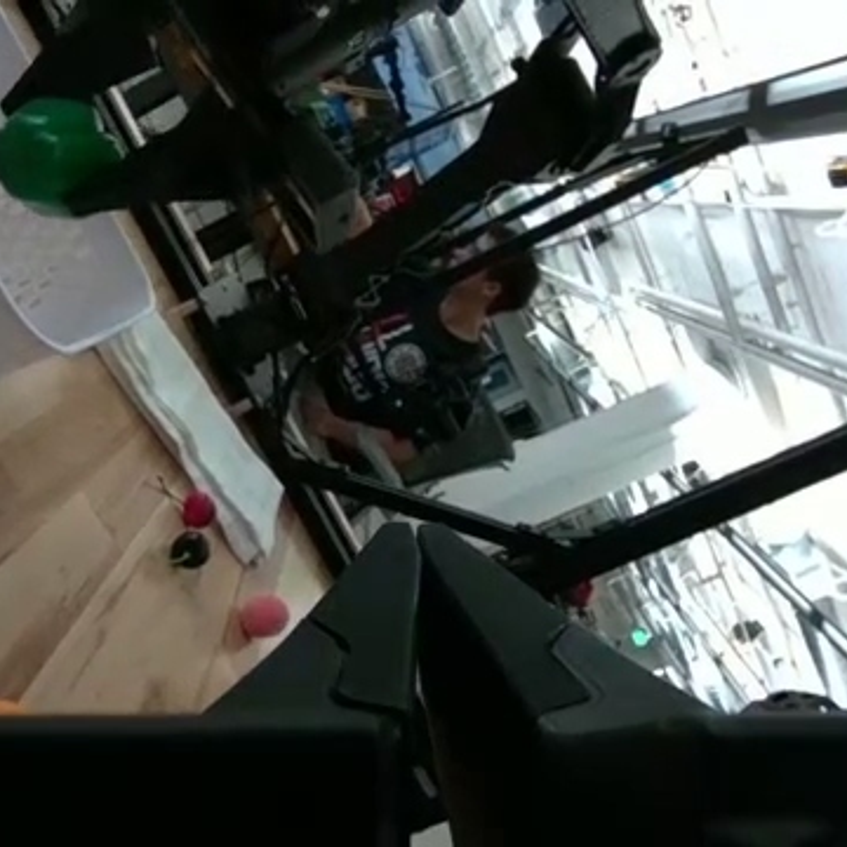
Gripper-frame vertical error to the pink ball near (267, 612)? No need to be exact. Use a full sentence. In the gripper's own frame, the vertical correction needed to align with the pink ball near (267, 612) is 24 centimeters down.
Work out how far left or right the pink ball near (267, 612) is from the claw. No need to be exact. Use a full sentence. The lateral offset of the pink ball near (267, 612) from the gripper fingertips is 7 centimeters to the left.
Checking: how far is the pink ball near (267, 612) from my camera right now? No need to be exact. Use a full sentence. The z-distance from the camera to the pink ball near (267, 612) is 53 centimeters.
